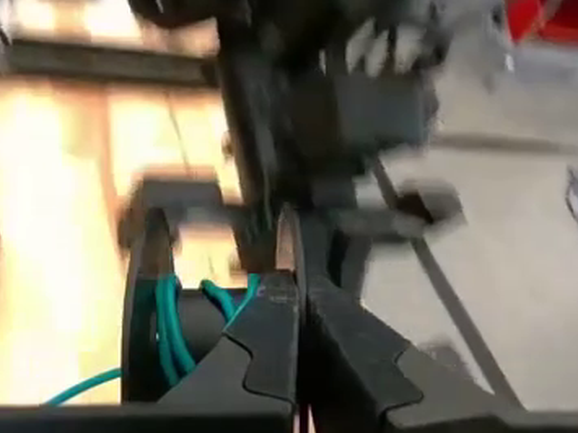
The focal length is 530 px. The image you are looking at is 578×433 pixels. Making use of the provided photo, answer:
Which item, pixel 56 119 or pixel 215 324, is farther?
pixel 56 119

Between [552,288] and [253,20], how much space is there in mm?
1911

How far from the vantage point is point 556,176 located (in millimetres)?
2459

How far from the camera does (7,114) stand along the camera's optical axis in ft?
1.707

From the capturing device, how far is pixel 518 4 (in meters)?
2.805

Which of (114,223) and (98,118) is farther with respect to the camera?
(98,118)

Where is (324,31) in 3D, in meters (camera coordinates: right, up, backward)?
(0.017, 0.089, -0.253)

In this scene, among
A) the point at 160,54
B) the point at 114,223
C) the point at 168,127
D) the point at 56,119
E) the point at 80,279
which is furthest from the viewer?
the point at 160,54

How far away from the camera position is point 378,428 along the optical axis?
0.062 meters

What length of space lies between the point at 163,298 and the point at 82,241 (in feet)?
1.215

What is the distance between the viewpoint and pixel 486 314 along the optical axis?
1701 mm

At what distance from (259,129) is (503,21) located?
305.6 centimetres

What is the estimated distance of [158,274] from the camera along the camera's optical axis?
124 mm

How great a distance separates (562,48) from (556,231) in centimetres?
126.5

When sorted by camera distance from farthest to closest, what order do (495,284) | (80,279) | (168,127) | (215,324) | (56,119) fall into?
(495,284) → (168,127) → (56,119) → (80,279) → (215,324)

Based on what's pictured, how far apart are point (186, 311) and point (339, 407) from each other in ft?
0.178

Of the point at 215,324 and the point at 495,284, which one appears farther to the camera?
the point at 495,284

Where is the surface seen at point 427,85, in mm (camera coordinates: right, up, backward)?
(61, 59, -238)

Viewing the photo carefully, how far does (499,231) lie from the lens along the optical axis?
202.2 centimetres

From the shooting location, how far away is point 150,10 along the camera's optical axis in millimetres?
287

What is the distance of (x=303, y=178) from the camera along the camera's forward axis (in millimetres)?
252

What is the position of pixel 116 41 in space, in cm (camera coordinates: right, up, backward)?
(-22.1, 22.3, -64.8)

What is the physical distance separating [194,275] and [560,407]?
57.80 inches
